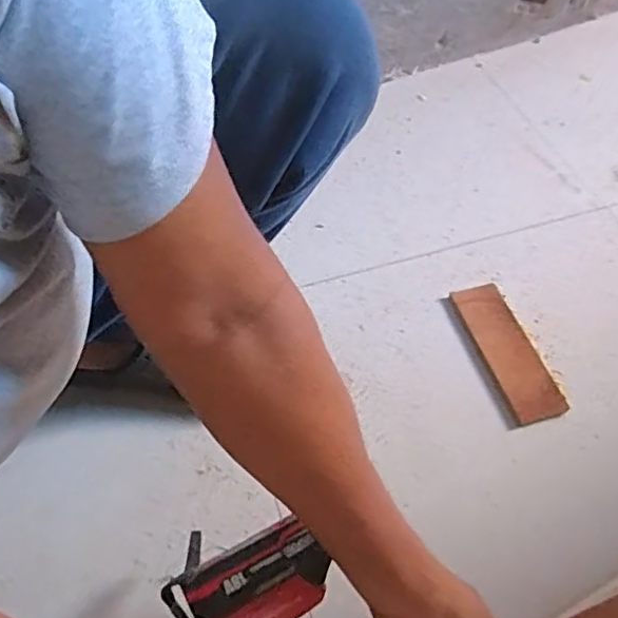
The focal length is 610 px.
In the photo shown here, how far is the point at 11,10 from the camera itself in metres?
0.192

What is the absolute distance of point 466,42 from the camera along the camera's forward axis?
44.39 inches

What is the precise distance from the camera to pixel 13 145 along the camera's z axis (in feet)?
0.751

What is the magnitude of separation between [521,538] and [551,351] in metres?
0.231

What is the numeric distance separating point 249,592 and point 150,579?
21.3cm

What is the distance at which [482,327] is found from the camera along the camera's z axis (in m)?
0.781

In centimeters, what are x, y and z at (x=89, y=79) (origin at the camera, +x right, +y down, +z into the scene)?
(-8.0, -8.4, 21.6)

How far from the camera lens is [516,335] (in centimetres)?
77.5

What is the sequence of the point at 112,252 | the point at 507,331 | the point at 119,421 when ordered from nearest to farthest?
the point at 112,252 < the point at 119,421 < the point at 507,331

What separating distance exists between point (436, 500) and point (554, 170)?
0.575 meters

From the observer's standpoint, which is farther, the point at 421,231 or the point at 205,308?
the point at 421,231

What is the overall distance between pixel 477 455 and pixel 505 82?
737 millimetres

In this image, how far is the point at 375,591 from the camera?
0.439 metres

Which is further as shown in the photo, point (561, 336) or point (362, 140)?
point (362, 140)

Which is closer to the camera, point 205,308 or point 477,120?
point 205,308

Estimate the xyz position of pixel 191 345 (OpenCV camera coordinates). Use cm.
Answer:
(-6.4, 1.9, 32.9)

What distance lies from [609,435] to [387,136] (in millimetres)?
568

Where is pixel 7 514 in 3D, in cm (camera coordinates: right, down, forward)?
(-31.3, 21.2, 63.3)

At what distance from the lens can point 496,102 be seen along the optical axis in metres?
1.070

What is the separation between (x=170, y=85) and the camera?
24.5cm

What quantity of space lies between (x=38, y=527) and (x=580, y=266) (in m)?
0.748

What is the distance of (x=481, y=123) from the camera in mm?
1031

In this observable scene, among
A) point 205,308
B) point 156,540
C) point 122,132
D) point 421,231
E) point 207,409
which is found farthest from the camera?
point 421,231
